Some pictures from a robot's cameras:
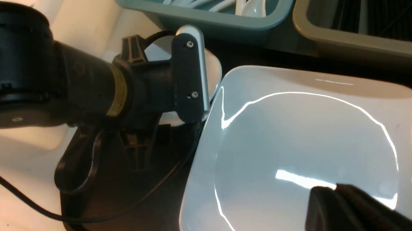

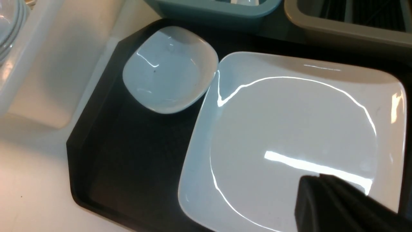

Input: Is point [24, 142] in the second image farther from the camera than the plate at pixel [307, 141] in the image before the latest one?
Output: yes
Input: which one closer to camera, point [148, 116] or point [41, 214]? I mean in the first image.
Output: point [148, 116]
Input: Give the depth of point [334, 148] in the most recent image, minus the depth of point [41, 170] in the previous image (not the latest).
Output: -10.6cm
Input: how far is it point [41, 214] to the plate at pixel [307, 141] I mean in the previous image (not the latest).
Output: approximately 35.6cm
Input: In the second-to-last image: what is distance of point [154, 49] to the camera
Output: approximately 47.4cm
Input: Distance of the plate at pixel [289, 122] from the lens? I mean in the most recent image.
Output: approximately 37.8cm
